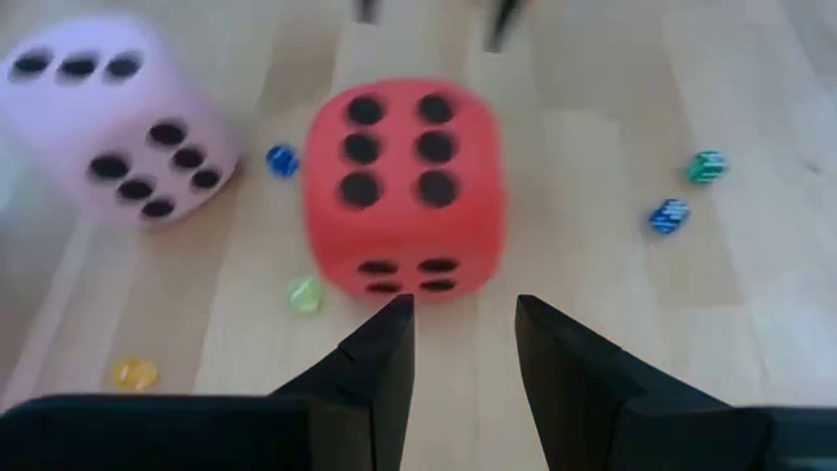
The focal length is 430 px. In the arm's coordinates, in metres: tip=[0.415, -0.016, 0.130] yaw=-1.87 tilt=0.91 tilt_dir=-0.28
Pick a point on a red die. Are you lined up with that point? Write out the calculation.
Red die: pixel (403, 194)
Where the gripper would land if it went straight down: (450, 401)
Offset right in the picture ≈ -0.017 m
Offset up in the picture ≈ 0.056 m
Picture right, in the arm's axes = (cos(yaw), sin(yaw)) = (cos(-1.87), sin(-1.87)) = (-0.295, -0.956)
Picture up, in the arm's axes = (-sin(yaw), cos(yaw)) = (0.956, -0.295)
Move = offset right × picture right + offset up × picture up = -0.017 × (-0.295, -0.956) + 0.056 × (0.956, -0.295) = (0.059, 0.000) m
Goal = tip + move = (0.415, -0.016) + (0.059, 0.000) = (0.474, -0.016) m
Length of the move = √(0.059² + 0.000²) = 0.059 m
Lined up (within 0.02 m)? 0.059 ≥ 0.02, so no
